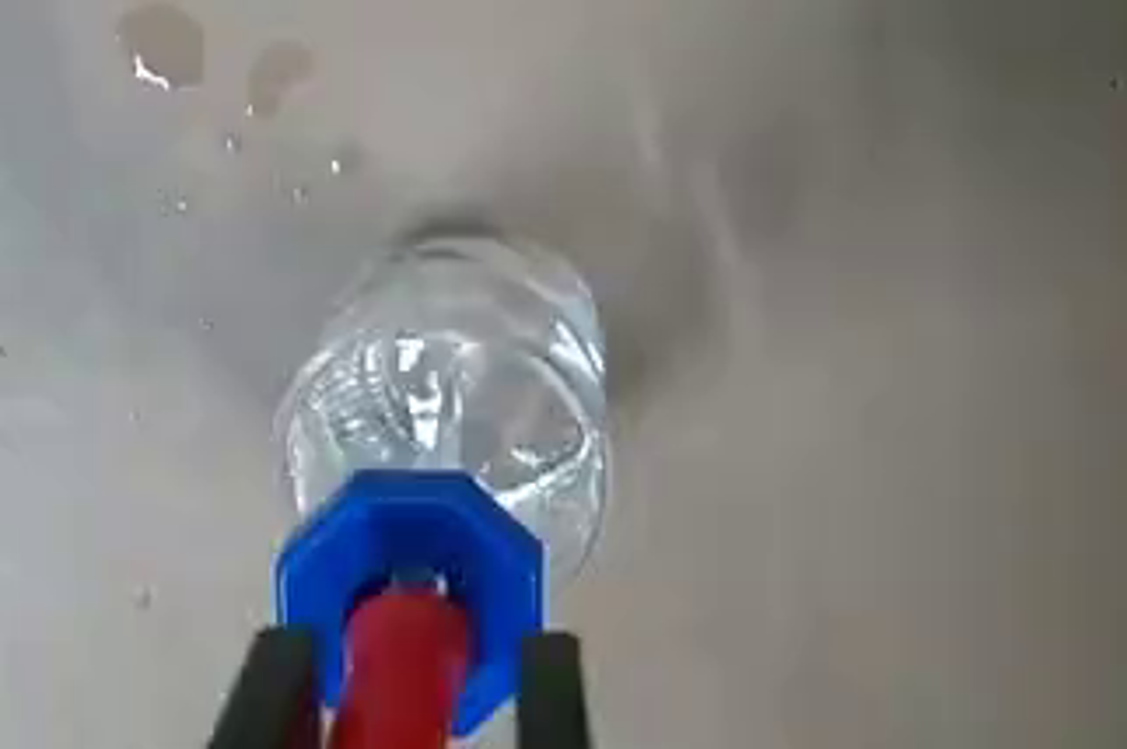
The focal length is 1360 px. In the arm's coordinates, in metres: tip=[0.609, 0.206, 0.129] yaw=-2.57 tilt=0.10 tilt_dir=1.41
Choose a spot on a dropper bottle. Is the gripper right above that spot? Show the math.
Dropper bottle: pixel (439, 393)
Going straight down, the gripper lands at: (423, 697)
Offset right in the image ≈ -0.004 m
Offset up in the image ≈ 0.019 m
Image right, in the arm's axes = (cos(yaw), sin(yaw)) = (cos(-2.57), sin(-2.57)) = (-0.841, -0.541)
Image up, in the arm's axes = (-sin(yaw), cos(yaw)) = (0.541, -0.841)
Move = offset right × image right + offset up × image up = -0.004 × (-0.841, -0.541) + 0.019 × (0.541, -0.841) = (0.014, -0.014) m
Target = tip + move = (0.609, 0.206) + (0.014, -0.014) = (0.623, 0.192) m
Length of the move = √(0.014² + (-0.014)²) = 0.01980 m
Lined up (within 0.02 m)? 0.01980 < 0.02, so yes
